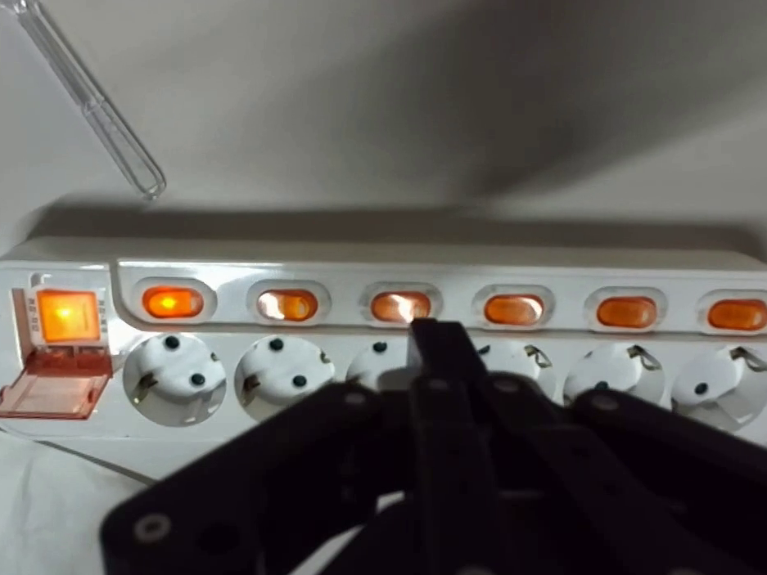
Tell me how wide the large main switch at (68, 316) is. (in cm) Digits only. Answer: 2
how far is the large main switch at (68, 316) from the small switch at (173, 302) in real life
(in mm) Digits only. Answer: 39
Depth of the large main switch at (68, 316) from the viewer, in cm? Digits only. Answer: 22
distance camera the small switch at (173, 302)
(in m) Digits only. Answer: 0.22
